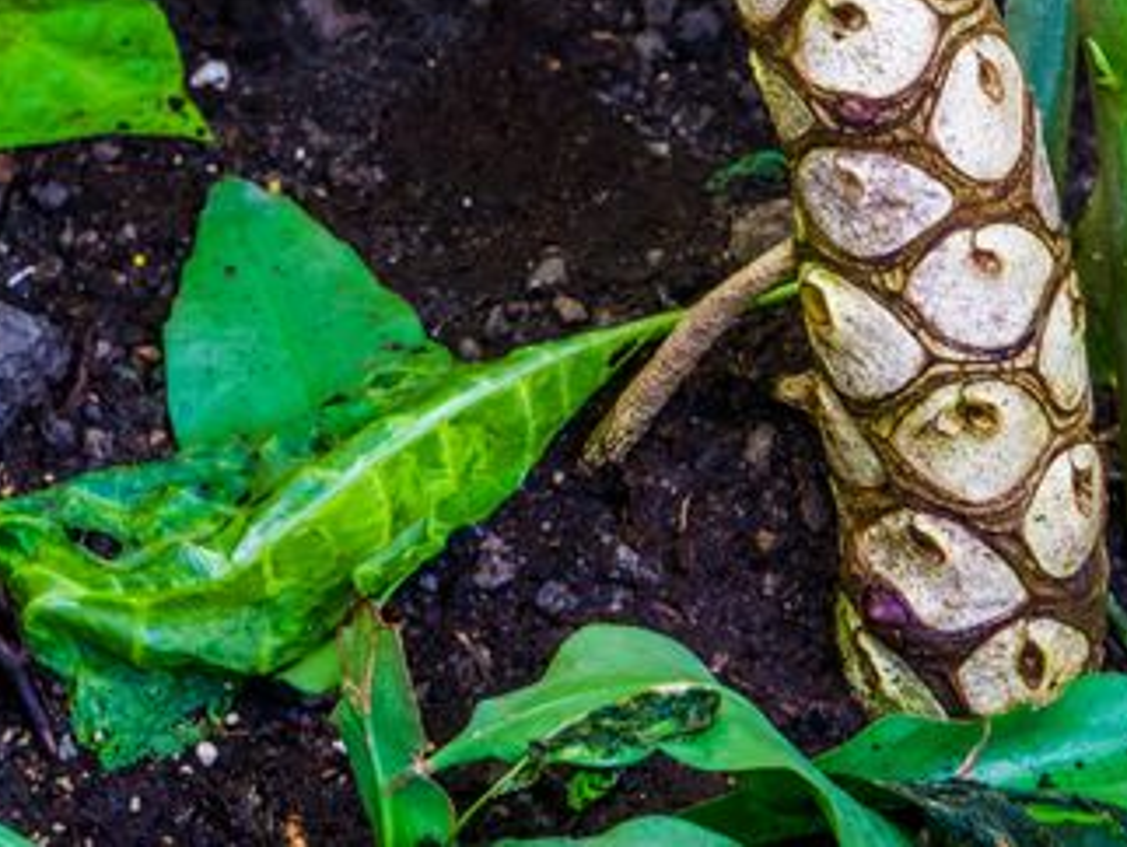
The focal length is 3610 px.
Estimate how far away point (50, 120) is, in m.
0.980
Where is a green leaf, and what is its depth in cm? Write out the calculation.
Position in the image: (278, 519)
Edge pixels: (33, 645), (670, 316)
Size in the image = √((670 - 33)² + (645 - 316)²) = 717 px
True size ≈ 18.2 cm
Depth = focal length × true size / size in the image = 3610 × 18.2 / 717 = 91.6 cm
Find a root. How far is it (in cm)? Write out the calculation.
Position in the image: (684, 355)
Edge pixels: (586, 467), (789, 239)
Size in the image = √((789 - 586)² + (467 - 239)²) = 305 px
True size ≈ 8.0 cm
Depth = focal length × true size / size in the image = 3610 × 8.0 / 305 = 94.7 cm
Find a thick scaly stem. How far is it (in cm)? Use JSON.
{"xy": [922, 281], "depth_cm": 87.9}
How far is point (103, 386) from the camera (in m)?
0.982
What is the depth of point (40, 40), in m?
0.985
